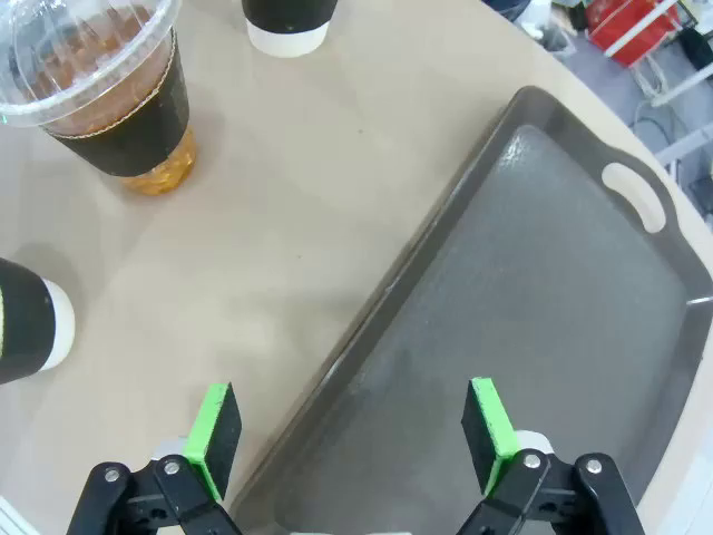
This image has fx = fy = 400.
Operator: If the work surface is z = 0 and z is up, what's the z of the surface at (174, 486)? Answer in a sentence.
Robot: It's 6.2 inches up.
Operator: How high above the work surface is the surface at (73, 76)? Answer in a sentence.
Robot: It's 5.7 inches up.
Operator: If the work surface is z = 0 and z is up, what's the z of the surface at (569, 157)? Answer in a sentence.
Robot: It's 0.0 inches up.
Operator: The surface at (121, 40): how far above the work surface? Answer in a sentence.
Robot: Its height is 5.7 inches.
